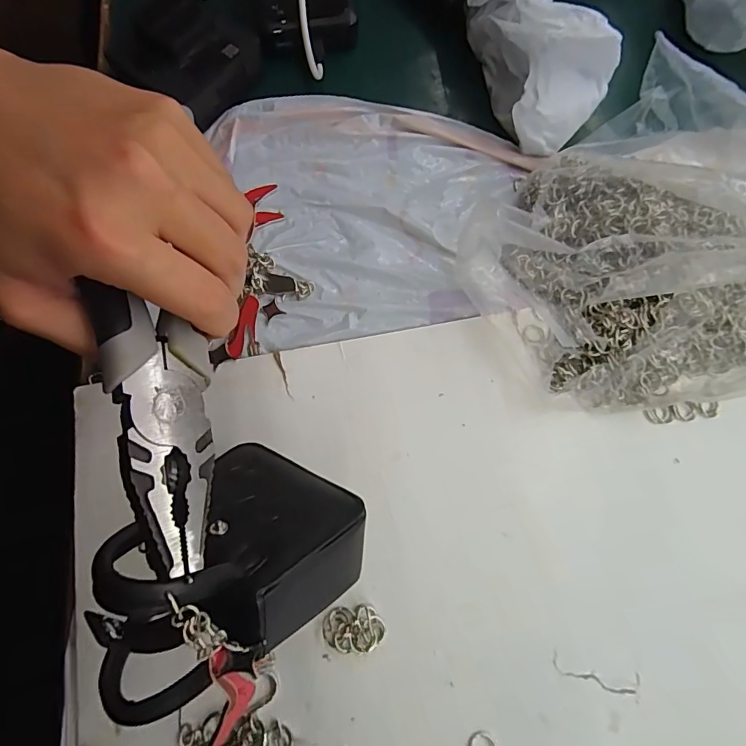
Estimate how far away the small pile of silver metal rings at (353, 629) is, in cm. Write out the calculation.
Endpoints: (321, 628), (385, 628)
Real size ≈ 3.2 cm
Size in the image = 385 - 321 = 64 px
Focal length ≈ 460 px
Depth = focal length * real size / size in the image = 460 * 3.2 / 64 = 23.0 cm
